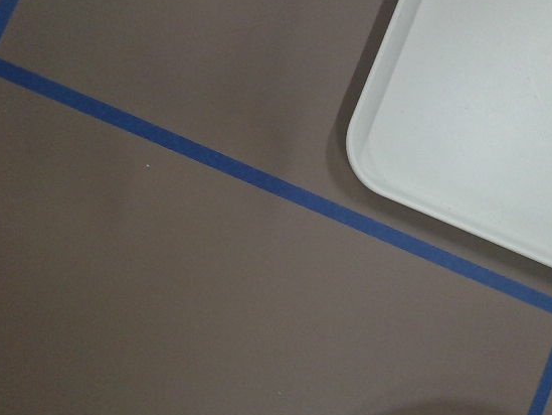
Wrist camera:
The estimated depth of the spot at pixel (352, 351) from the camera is 11.2 in.
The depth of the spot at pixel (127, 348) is 10.7 in.
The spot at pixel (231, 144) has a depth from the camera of 11.2 in.
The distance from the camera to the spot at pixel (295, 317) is 11.1 in.
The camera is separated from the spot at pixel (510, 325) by 11.6 in.
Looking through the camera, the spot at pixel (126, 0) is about 11.2 in away.
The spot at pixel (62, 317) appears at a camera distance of 10.6 in.
